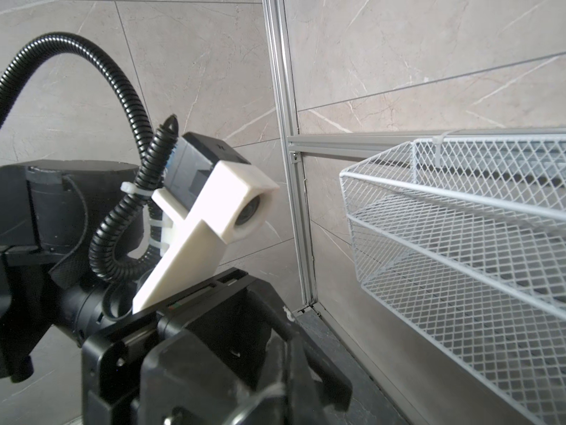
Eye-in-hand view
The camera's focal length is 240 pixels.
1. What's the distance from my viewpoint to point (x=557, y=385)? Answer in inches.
about 5.7in
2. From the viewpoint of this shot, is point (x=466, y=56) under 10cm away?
no
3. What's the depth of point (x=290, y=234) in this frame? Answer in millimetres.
about 651mm
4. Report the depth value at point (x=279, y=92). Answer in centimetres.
about 53.7cm
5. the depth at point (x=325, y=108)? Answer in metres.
about 0.443m
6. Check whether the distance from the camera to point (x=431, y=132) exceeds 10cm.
yes
